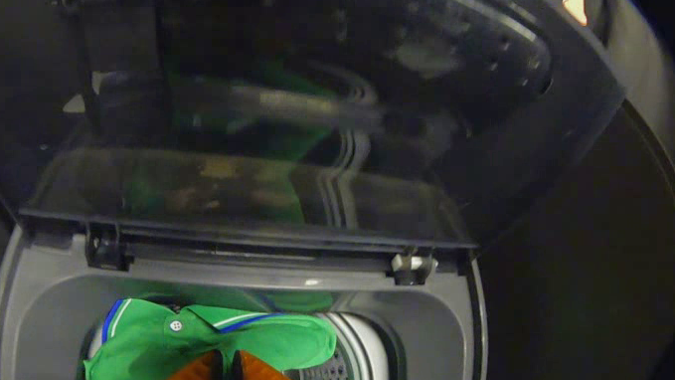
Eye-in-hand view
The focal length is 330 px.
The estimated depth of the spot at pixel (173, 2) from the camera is 86 mm.
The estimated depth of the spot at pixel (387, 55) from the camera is 121 mm.
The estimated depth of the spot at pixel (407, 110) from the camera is 147 mm.
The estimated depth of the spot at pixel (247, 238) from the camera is 207 mm.
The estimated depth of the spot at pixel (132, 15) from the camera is 85 mm.
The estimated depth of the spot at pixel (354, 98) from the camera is 138 mm.
